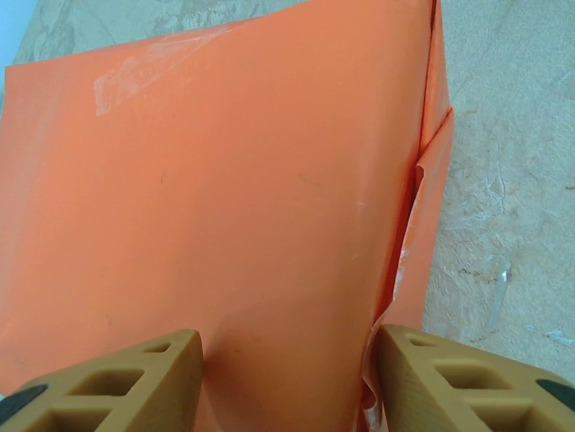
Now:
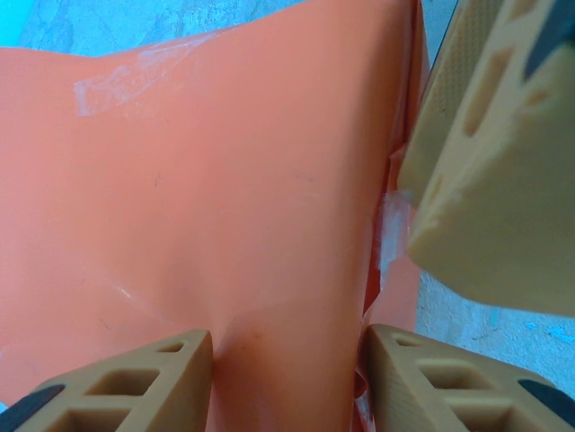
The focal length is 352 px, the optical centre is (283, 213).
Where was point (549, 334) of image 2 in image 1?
[547, 336]
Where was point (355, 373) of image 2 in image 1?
moved
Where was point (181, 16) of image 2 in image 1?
[180, 20]
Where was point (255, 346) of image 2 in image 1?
[248, 348]
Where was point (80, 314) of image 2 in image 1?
[75, 315]
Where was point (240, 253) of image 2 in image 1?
[234, 253]
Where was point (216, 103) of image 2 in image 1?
[211, 104]
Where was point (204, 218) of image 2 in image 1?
[198, 218]
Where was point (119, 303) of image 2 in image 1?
[115, 304]
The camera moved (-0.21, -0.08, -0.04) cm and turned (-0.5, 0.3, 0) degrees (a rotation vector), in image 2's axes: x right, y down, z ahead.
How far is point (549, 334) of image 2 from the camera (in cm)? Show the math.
Match in image 1: (547, 336)
Lens distortion: small
Without the rotation = (547, 336) rotated by (0.5, -0.3, 0) degrees = (543, 332)
Parallax in x = 543 - 549 = -6 px, too small to triangulate
Depth ~ 11.6 cm
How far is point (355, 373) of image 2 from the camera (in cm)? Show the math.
Match in image 1: it moved, so can't triangulate
Depth ~ 7.7 cm
